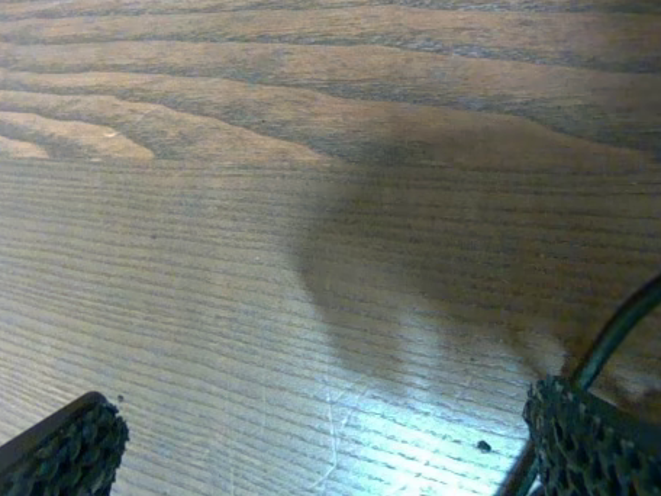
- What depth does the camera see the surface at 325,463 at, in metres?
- 0.147m
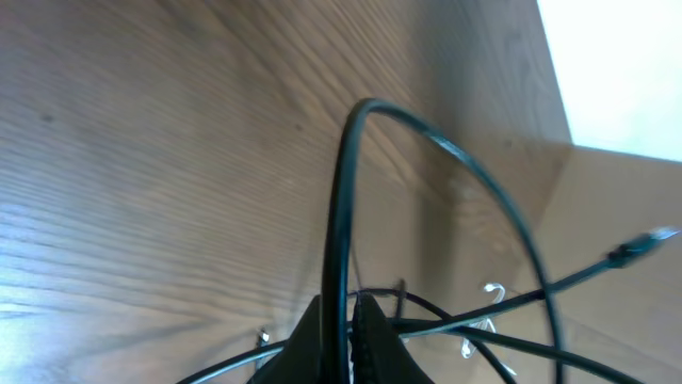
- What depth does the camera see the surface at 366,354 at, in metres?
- 0.068m
